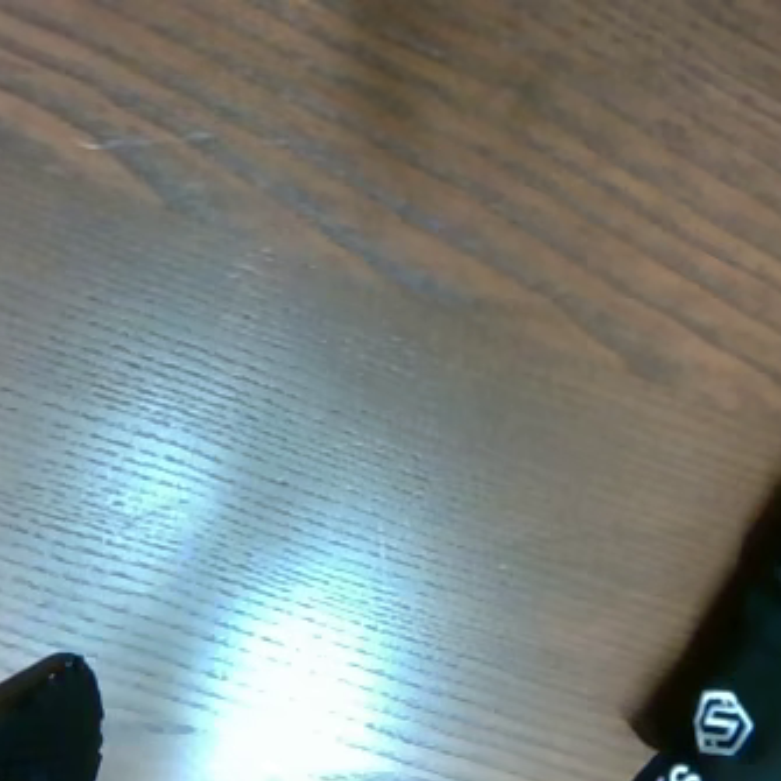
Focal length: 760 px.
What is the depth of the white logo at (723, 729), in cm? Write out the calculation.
Real size ≈ 2.4 cm
Endpoints: (723, 691), (723, 756)
Size in the image = 756 - 691 = 65 px
Depth = focal length × real size / size in the image = 760 × 2.4 / 65 = 28.1 cm
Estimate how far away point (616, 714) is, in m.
0.306
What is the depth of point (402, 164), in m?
0.236
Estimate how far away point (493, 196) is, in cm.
24.2
